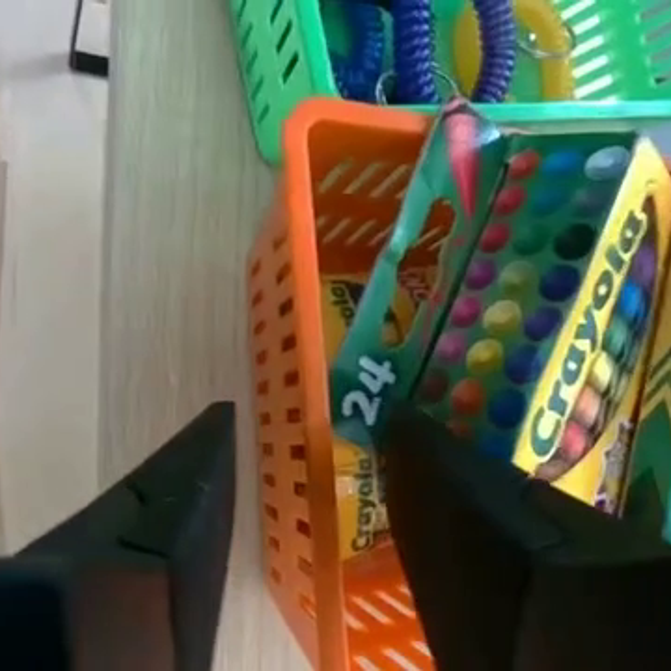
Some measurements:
The orange basket near (351, 142) is the target. How far do I shift sideways and vertically to align? 0.6 cm to the right and 5.0 cm up in the gripper frame.
If the gripper moves 4.1 cm in the direction it points, is it still short of the orange basket near (351, 142), or not? No.
I need to point straight at the yellow-and-green Crayola box near (575, 431). How much left/right, how much up/down? About 4.6 cm to the right and 0.1 cm up.
